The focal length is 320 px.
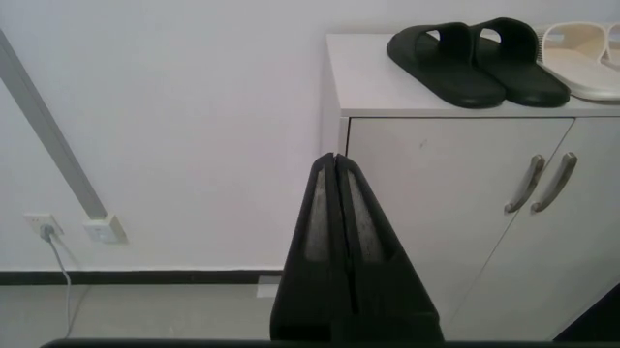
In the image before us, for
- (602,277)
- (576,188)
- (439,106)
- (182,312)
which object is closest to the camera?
(439,106)

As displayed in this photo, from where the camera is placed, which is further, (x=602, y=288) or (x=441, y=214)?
(x=602, y=288)

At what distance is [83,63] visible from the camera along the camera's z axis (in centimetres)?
61.9

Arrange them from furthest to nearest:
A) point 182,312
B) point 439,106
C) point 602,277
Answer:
point 182,312 → point 602,277 → point 439,106

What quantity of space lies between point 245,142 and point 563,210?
0.613 metres

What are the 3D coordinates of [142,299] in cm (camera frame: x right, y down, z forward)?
(-54.2, 40.0, 103.1)

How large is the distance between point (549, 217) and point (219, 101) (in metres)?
0.642

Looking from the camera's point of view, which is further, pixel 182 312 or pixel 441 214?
pixel 182 312

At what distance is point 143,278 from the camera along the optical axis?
1041mm

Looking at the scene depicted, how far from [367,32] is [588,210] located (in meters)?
0.477

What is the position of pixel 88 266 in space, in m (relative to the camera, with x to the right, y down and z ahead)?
(-0.714, 0.289, 1.019)

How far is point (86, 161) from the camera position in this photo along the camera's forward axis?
761 mm

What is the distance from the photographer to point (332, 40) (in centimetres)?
55.1

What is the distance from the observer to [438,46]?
0.455 m

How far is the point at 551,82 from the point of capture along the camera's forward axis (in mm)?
376

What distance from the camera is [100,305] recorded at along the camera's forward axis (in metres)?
1.013

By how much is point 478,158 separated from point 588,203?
0.749 feet

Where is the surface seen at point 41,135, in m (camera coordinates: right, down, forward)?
(-0.592, -0.095, 0.693)

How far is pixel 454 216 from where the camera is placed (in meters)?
0.470

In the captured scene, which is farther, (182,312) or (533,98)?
(182,312)

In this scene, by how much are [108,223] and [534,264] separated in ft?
3.294

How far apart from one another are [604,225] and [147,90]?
2.866 feet

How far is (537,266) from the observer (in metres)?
0.568
